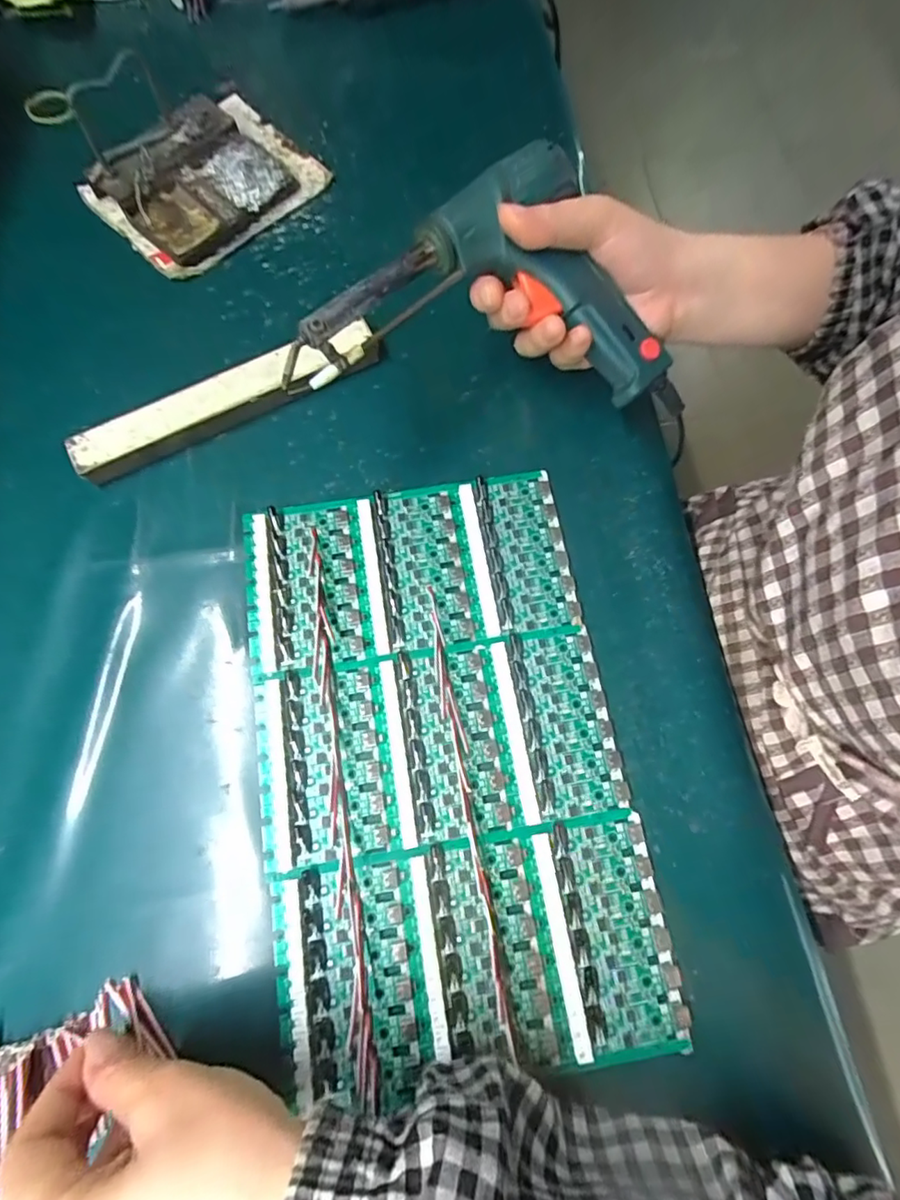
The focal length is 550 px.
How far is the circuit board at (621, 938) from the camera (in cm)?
26.6
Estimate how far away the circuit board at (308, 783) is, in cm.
29.1
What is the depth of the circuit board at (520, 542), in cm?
32.7
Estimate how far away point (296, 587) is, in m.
0.32
